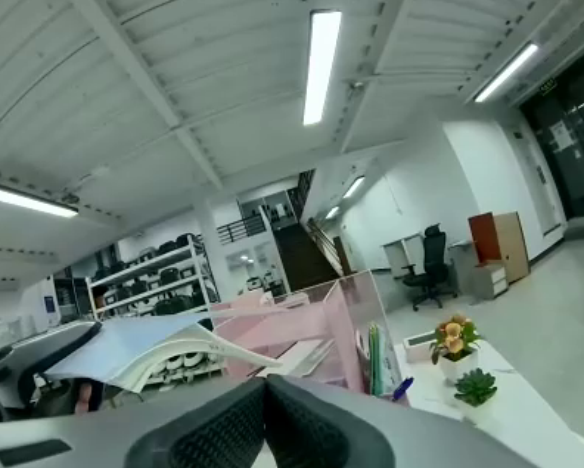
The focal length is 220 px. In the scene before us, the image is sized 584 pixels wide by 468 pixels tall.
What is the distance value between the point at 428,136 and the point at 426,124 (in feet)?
0.586

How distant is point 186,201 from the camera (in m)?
3.394

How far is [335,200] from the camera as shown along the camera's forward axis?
18.279 ft

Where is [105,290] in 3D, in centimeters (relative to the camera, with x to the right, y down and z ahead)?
(-314.6, 87.0, 293.2)

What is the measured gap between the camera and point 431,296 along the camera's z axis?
292.0 centimetres

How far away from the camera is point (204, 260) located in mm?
3218

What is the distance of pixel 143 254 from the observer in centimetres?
295.8

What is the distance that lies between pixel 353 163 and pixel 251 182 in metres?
2.173

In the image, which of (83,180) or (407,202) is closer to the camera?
(83,180)

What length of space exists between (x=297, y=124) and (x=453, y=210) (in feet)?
8.483

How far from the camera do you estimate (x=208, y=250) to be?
332.3 cm

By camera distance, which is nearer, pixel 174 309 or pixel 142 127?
pixel 142 127

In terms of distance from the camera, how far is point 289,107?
2.501 metres

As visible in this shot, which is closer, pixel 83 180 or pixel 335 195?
pixel 83 180

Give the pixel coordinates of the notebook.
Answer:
[118,343]

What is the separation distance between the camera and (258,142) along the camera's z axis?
2987 millimetres

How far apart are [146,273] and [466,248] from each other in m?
4.747

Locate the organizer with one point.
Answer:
[301, 321]

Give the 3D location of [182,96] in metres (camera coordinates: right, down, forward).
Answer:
(-0.977, -1.305, 1.791)
